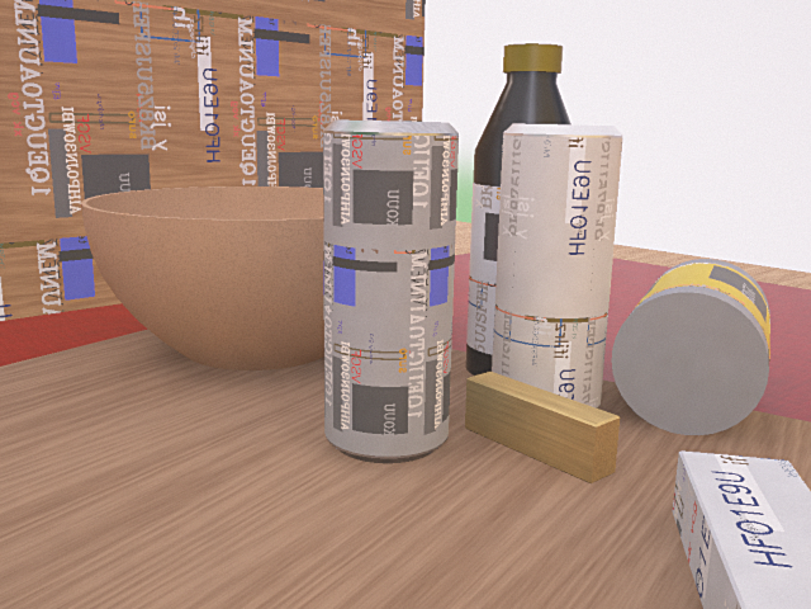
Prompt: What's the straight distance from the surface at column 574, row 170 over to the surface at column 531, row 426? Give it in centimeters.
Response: 11 cm

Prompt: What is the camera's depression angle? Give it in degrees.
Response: 13°

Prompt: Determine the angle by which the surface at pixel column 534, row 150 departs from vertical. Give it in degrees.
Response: 0°

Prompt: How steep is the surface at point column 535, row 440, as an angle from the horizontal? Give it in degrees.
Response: 90°

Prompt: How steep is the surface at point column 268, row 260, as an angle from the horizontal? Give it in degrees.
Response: 80°

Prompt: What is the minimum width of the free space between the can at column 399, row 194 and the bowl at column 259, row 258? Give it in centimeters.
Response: 4 cm

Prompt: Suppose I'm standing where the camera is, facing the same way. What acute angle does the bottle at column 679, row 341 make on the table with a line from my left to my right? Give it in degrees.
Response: 65°

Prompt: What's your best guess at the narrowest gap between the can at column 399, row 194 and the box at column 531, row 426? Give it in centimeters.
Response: 1 cm

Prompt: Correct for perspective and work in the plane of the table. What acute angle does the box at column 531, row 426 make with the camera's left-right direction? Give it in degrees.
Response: 50°

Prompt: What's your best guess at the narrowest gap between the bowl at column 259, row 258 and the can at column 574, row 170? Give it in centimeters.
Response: 6 cm

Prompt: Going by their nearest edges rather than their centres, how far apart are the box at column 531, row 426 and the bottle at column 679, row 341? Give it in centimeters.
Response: 4 cm

